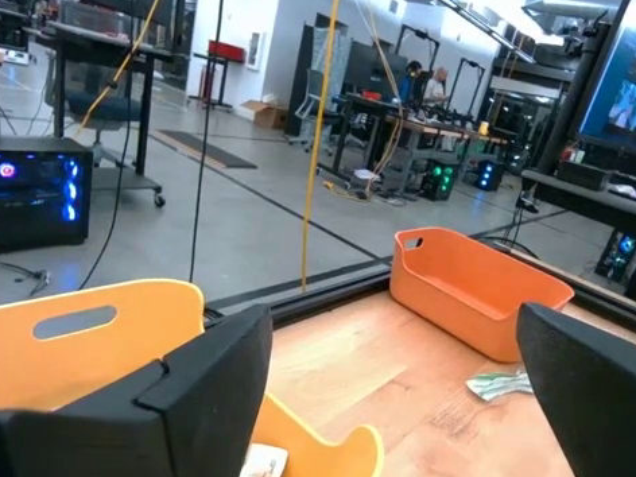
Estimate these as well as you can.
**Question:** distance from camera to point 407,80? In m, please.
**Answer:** 3.97 metres

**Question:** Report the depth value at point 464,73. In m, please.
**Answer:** 4.35 metres

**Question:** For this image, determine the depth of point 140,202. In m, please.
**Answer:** 2.79 metres

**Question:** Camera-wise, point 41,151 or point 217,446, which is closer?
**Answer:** point 217,446

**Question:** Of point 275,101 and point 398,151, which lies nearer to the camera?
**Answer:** point 398,151

